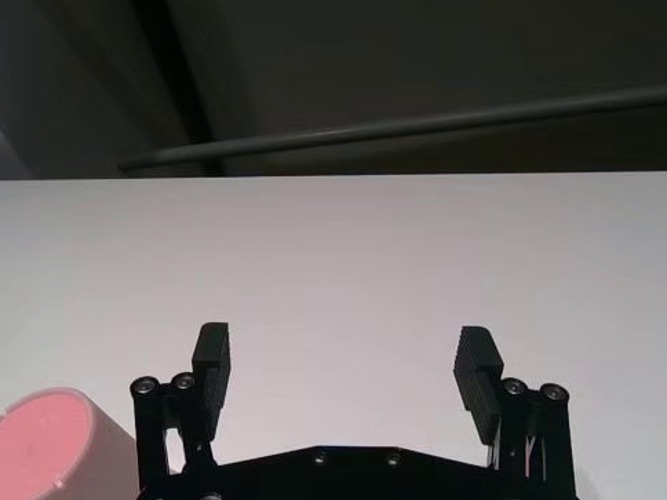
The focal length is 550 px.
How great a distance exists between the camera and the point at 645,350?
26.8 centimetres

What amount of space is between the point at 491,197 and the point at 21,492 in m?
0.32

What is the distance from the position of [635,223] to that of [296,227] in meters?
0.22

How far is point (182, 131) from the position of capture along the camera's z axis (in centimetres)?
102.2

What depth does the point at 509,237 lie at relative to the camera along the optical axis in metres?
0.35

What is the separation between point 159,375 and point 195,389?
0.19 m

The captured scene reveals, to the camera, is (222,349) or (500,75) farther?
(500,75)

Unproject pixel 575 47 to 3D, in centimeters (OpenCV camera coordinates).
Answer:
(35.2, -29.5, 81.7)

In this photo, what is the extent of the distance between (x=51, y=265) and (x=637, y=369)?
1.363 ft

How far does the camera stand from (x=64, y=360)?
0.35 m

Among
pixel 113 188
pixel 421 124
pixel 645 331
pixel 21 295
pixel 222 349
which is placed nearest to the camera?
pixel 222 349

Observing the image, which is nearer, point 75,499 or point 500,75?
point 75,499

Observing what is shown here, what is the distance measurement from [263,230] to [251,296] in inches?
2.71

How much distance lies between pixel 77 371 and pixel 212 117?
2.434ft

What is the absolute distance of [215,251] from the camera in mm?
400

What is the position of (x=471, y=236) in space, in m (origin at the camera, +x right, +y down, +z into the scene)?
(0.089, -0.009, 0.356)

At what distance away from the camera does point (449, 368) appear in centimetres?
28.3

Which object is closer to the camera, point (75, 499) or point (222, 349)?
point (222, 349)

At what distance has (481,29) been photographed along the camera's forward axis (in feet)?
2.68

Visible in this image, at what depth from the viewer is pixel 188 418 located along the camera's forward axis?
13.7 cm

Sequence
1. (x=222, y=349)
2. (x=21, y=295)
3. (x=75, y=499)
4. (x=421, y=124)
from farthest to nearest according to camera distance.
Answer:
(x=421, y=124)
(x=21, y=295)
(x=75, y=499)
(x=222, y=349)

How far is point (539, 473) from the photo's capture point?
0.429 ft

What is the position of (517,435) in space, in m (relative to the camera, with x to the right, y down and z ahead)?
(0.047, 0.047, 0.138)
